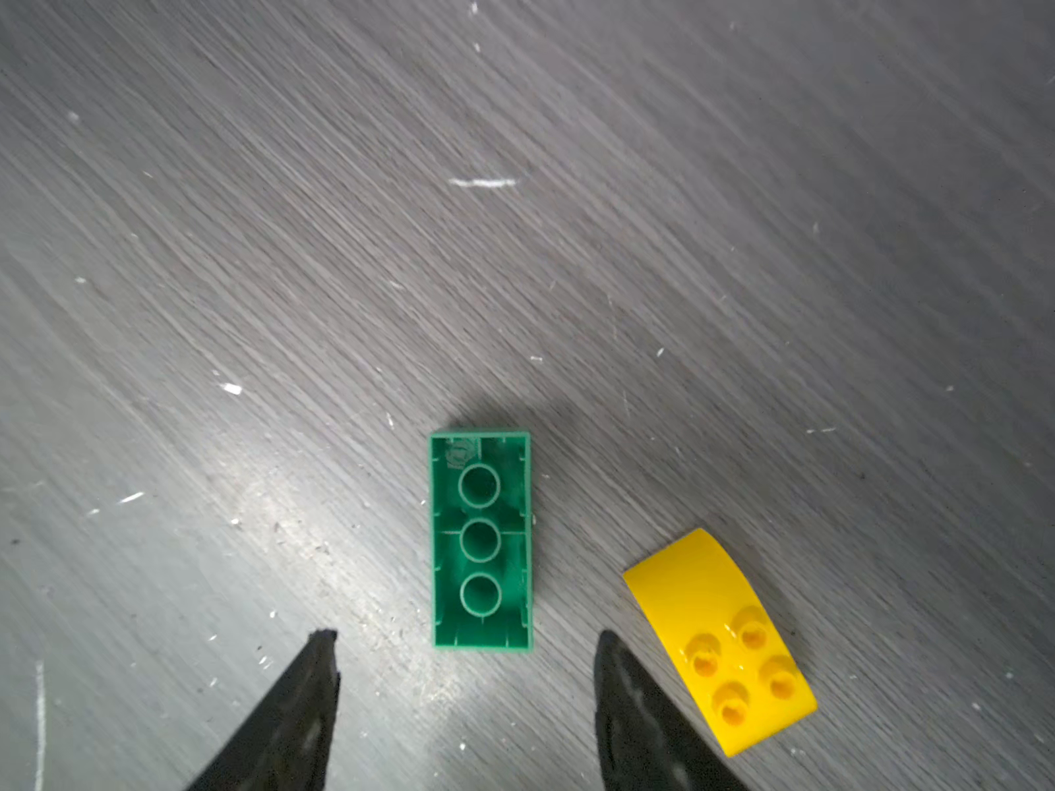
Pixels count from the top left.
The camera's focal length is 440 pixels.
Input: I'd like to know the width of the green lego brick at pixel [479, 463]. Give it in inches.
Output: ~1.2 in.
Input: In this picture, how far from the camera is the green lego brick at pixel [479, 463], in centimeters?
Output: ~14.1 cm.
